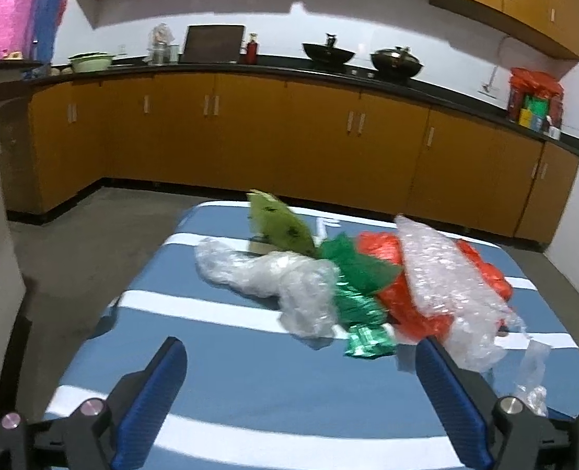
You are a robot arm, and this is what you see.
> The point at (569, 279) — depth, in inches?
I'd estimate 57.0in.
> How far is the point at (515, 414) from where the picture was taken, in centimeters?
It's roughly 5.6cm from the lens.
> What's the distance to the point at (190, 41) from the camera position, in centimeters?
Estimated at 184.7cm.
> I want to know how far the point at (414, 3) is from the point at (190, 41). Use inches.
60.5in
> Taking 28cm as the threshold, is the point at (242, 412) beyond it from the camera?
No.
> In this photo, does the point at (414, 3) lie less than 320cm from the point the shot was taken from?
Yes.
